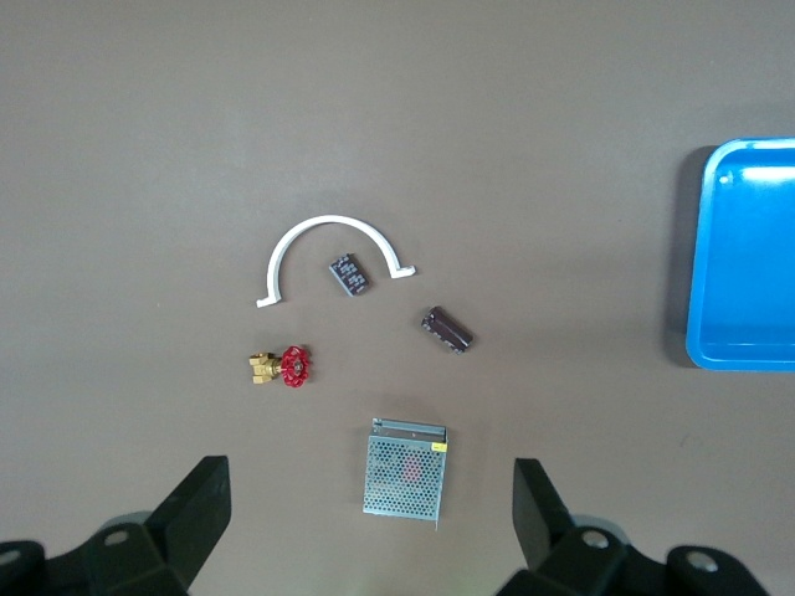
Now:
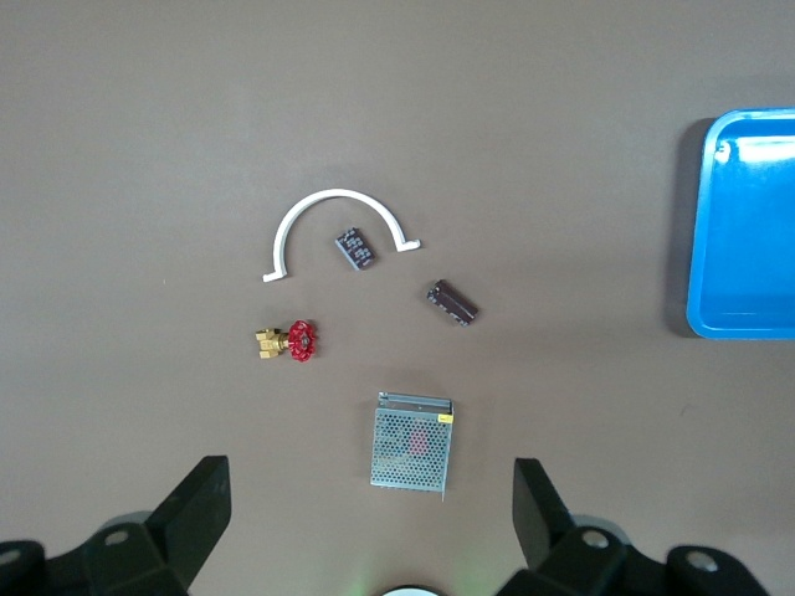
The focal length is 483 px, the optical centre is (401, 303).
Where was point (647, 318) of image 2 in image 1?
[646, 347]
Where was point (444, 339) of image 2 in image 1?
[438, 366]
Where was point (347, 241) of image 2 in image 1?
[340, 267]
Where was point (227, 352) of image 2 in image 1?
[221, 375]
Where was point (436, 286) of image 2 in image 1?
[431, 313]
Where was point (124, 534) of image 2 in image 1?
on the gripper
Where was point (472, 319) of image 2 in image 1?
[467, 347]
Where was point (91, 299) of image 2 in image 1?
[85, 322]
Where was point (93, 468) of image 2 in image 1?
[86, 490]
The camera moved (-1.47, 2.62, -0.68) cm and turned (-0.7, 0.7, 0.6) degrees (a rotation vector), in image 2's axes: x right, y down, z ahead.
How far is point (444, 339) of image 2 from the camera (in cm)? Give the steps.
In image 1: (438, 366)
Lens distortion: small
Without the rotation = (438, 366) rotated by (0.7, -0.7, -0.6) degrees = (433, 360)
Disparity in y = 360 - 339 = 21 px
Pixels from centre = 360 - 303 = 57 px
Depth = (focal length · move down - pixels from centre · move ahead) / disparity = (483 · 2.62 - 57 · (-0.68)) / 21 = (1265.46 - (-38.76)) / 21 = 1304.22 / 21 = 62.1 cm
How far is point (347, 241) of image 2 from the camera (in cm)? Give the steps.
In image 1: (340, 267)
Lens distortion: small
Without the rotation = (340, 267) rotated by (0.7, -0.7, -0.6) degrees = (334, 262)
Disparity in y = 262 - 241 = 21 px
Pixels from centre = 262 - 303 = -41 px
Depth = (focal length · move down - pixels from centre · move ahead) / disparity = (483 · 2.62 - (-41) · (-0.68)) / 21 = (1265.46 - 27.88) / 21 = 1237.58 / 21 = 58.9 cm
